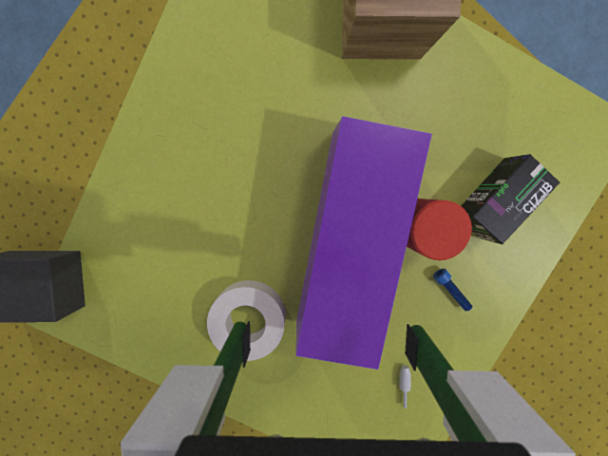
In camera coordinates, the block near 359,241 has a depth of 8.1 inches.
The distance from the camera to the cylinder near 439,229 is 8.3 inches.
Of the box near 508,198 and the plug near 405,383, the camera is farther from the plug.
